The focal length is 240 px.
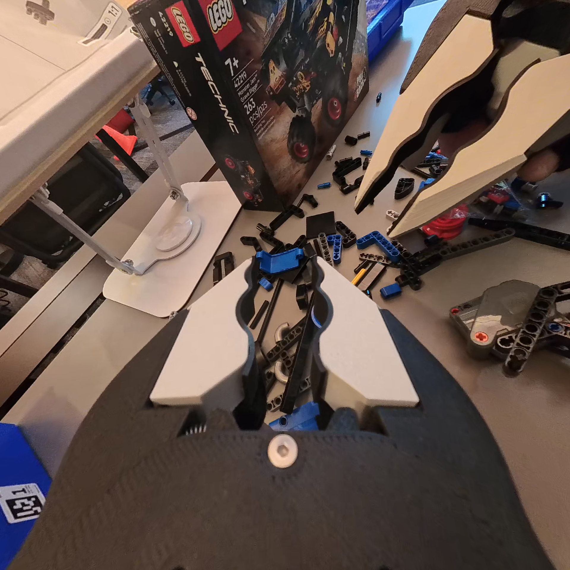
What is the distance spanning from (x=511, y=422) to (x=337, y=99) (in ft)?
1.200

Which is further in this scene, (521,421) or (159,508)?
(521,421)

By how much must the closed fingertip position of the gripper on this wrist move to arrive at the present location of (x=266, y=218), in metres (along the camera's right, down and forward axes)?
(-0.024, -0.070, 0.155)

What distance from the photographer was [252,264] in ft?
0.406

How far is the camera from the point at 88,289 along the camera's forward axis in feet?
1.182

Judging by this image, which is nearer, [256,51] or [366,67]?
[256,51]

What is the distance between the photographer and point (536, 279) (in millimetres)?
173

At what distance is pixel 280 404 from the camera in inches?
6.97

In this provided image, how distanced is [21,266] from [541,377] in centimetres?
335.3

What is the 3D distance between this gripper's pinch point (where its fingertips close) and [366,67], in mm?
370

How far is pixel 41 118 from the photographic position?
167 millimetres

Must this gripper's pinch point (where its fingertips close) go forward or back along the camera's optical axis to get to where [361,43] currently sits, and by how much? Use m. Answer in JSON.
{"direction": "forward", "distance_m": 0.161}

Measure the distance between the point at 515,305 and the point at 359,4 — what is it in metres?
0.373

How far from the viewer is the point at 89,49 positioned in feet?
0.671

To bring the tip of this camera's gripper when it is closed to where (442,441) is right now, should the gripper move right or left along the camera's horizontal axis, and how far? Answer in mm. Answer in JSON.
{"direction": "right", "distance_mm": 35}

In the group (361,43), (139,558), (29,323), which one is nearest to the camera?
(139,558)

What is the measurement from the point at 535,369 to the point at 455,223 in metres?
0.113

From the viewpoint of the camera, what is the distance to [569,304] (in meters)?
0.159

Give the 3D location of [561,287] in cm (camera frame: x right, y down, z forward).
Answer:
(15.6, 0.1, 13.5)

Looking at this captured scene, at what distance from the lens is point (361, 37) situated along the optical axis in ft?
1.012

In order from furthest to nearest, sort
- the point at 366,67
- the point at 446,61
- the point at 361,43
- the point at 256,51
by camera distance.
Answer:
the point at 366,67 > the point at 361,43 > the point at 256,51 > the point at 446,61

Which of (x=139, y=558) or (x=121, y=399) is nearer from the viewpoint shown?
(x=139, y=558)

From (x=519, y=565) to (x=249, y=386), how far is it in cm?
6.2

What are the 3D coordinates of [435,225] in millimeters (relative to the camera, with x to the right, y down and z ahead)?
(127, -50, 201)

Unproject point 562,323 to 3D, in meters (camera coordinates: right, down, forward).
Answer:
(0.152, 0.021, 0.131)

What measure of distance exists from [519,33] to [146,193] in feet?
1.686

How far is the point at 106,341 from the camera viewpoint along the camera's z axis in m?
0.292
